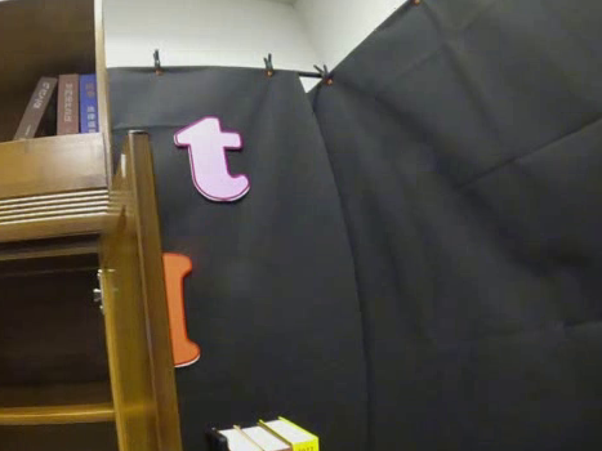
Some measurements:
Comparing how far the surface at column 177, row 431 and the surface at column 263, row 142 are from the camera, the nearer is the surface at column 177, row 431.
The distance between the camera and the surface at column 377, row 157 comes out to 1.24 meters.
The surface at column 242, row 125 lies at a distance from the surface at column 177, row 431 of about 1.20 meters.
The real-world distance between the surface at column 263, row 142 and the surface at column 298, row 257 is approximately 0.42 meters.
The z-distance from the camera to the surface at column 242, row 125 is 1.27 meters.
The camera sees the surface at column 181, row 62 at a depth of 1.32 meters.
The real-world distance between the surface at column 148, row 72 and the surface at column 181, row 62 is approximately 0.16 meters.
The depth of the surface at column 298, row 257 is 1.16 meters.
